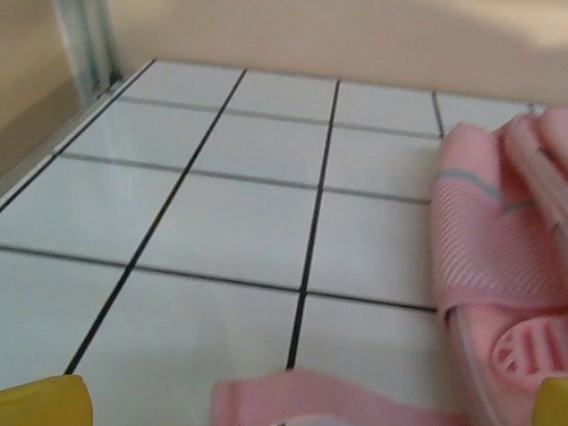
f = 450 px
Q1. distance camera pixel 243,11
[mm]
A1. 457 millimeters

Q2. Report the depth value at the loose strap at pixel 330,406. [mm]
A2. 194 millimeters

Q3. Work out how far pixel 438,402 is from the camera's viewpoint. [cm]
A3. 19.7 centimeters

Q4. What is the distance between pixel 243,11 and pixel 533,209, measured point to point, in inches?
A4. 13.4 inches

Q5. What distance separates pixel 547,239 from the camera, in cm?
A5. 22.6 centimeters

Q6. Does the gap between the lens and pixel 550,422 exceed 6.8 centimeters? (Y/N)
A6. Y

